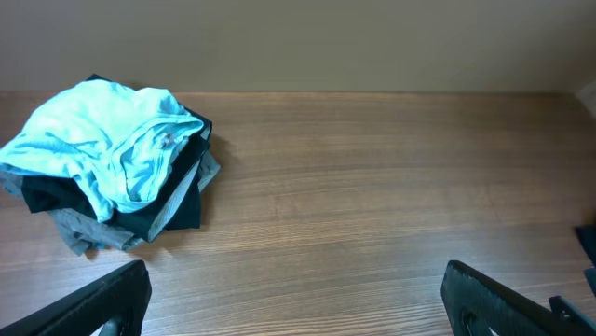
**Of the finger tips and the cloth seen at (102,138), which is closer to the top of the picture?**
the cloth seen at (102,138)

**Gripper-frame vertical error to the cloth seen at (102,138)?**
down: 7.6 cm

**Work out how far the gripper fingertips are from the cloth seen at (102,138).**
43.3 cm

